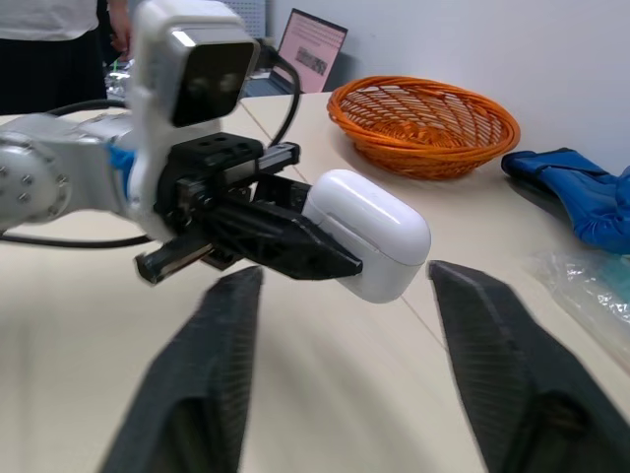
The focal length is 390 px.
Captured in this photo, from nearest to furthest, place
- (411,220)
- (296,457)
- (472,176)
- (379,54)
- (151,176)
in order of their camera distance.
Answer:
(411,220) → (151,176) → (296,457) → (472,176) → (379,54)

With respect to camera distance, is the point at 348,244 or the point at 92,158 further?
the point at 92,158

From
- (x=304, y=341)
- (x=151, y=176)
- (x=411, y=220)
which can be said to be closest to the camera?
(x=411, y=220)

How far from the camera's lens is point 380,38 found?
0.88 meters

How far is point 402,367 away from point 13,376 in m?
0.29

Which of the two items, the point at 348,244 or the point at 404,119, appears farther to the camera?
the point at 404,119

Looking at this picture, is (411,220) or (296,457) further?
(296,457)

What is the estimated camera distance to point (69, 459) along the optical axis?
0.781 ft

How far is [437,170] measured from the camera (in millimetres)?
520

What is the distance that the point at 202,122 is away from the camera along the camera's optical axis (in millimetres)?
185

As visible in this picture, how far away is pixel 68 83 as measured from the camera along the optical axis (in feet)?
2.96

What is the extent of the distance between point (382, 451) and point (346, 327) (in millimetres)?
103

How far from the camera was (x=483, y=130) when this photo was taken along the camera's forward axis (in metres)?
0.60

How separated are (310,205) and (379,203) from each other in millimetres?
27

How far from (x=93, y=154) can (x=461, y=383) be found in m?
0.20

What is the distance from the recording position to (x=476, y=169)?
58.3cm

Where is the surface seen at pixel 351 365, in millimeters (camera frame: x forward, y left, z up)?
(306, -27, -100)

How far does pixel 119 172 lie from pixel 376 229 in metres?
0.14

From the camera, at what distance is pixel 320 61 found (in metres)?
1.01

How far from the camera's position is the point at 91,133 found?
0.20 meters

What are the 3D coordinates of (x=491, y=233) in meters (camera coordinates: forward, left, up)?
(0.469, -0.214, 0.008)

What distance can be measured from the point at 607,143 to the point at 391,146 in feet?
1.03

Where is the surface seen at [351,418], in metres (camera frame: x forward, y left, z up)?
(0.273, -0.025, -0.127)
